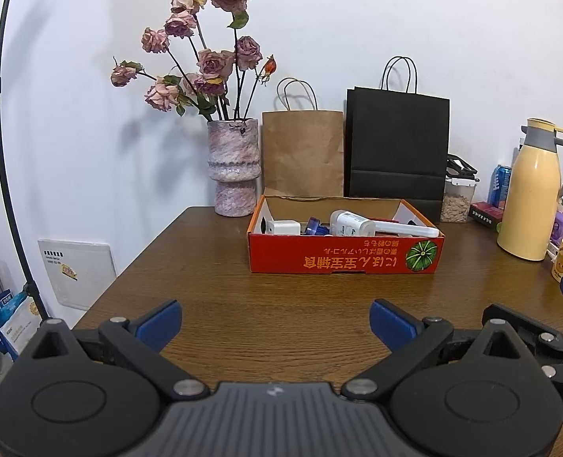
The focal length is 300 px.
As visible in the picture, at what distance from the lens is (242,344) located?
0.32 m

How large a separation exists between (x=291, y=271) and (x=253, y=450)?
432 mm

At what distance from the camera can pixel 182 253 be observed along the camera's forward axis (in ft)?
1.76

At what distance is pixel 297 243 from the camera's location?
44.8cm

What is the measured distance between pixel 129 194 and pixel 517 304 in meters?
1.02

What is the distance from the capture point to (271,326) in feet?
1.16

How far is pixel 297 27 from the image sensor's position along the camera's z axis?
64.1cm

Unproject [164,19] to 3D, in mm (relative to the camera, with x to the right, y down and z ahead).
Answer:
(-329, -596, 635)

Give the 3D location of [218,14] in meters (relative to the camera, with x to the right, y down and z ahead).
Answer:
(-0.167, -0.579, 0.631)

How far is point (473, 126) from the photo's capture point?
70.1cm

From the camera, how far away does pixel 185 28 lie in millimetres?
448

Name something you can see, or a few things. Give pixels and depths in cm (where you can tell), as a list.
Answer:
- brown paper bag (303, 155): 70.6 cm
- wooden table (270, 305): 39.5 cm
- black paper bag (397, 147): 64.1 cm
- red cardboard box (345, 260): 45.8 cm
- white bottle (351, 224): 52.1 cm
- white adapter (281, 227)

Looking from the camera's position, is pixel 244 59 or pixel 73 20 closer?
pixel 244 59

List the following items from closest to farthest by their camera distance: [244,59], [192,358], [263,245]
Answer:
1. [192,358]
2. [263,245]
3. [244,59]

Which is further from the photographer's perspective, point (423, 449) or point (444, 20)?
point (444, 20)

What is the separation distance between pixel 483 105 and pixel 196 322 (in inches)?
36.28

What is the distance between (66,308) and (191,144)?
0.98 m

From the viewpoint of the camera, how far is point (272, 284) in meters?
0.45
